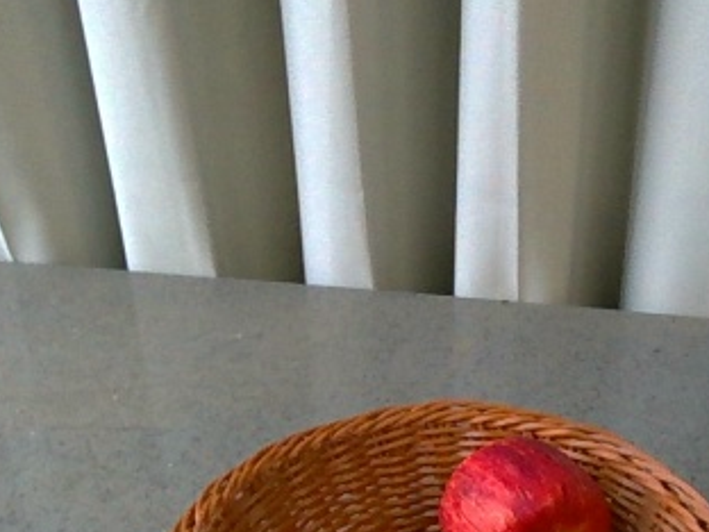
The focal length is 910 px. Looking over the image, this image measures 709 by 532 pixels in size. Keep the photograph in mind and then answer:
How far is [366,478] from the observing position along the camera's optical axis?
1.404 feet

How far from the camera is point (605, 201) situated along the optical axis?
673mm

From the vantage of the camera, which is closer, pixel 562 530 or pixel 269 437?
pixel 562 530

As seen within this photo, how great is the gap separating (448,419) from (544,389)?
0.17 m

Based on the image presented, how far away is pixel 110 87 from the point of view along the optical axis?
2.256 ft

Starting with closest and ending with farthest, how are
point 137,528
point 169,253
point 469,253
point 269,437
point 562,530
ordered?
point 562,530
point 137,528
point 269,437
point 469,253
point 169,253

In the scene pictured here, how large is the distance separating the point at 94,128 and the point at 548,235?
368mm

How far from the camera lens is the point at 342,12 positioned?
0.61m

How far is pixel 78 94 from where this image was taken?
742 mm

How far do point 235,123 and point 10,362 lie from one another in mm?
236

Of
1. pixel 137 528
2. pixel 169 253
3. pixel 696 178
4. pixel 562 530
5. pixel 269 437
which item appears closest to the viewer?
pixel 562 530

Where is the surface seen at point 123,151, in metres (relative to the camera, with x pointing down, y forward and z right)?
(-0.083, 0.714, -0.170)

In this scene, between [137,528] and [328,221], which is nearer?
[137,528]

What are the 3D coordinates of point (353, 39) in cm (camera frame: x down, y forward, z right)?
(-14.5, 61.9, 0.1)

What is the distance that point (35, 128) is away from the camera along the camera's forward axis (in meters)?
0.74

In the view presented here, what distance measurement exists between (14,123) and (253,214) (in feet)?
0.61

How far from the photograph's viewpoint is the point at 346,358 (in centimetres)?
62.8

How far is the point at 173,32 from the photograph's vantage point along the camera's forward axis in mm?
653

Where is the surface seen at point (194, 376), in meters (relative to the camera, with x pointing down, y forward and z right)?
(0.075, 0.616, -0.106)

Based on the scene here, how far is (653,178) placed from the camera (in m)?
0.64

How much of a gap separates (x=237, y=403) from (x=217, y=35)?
0.872ft

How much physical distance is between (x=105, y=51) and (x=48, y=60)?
7.4 cm

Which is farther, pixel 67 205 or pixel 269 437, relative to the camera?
pixel 67 205
